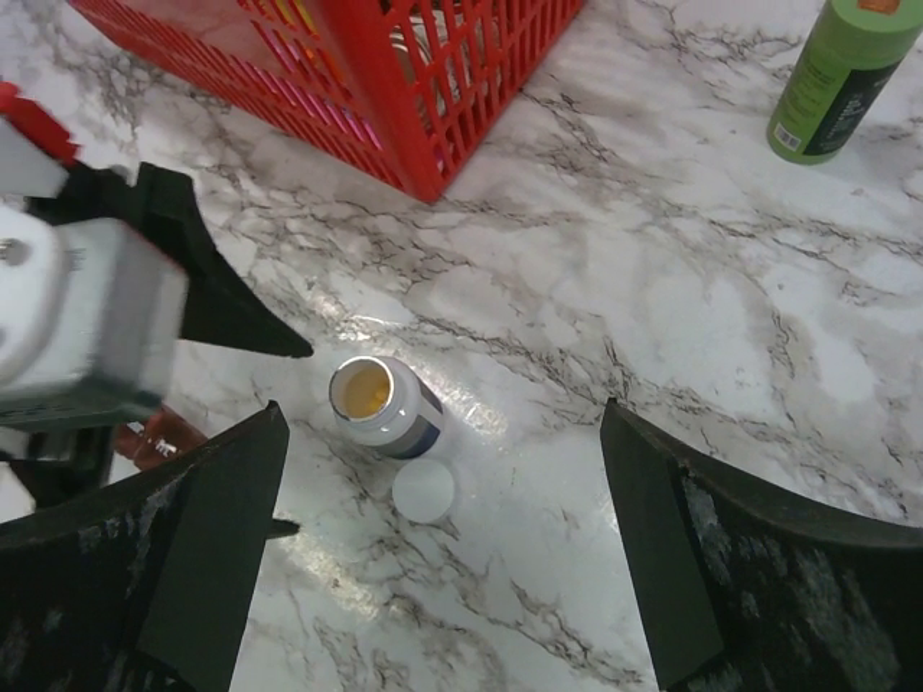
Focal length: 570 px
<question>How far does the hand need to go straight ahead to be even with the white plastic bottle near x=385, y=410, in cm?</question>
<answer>7.9 cm</answer>
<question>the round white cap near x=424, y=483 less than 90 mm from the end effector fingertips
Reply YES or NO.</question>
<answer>NO</answer>
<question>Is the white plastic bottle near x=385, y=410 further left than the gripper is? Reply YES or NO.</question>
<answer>YES</answer>
